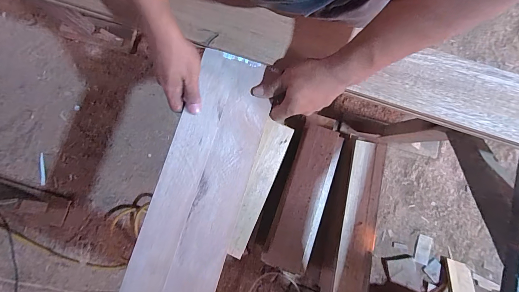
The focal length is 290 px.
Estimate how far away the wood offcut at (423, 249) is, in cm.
114.4
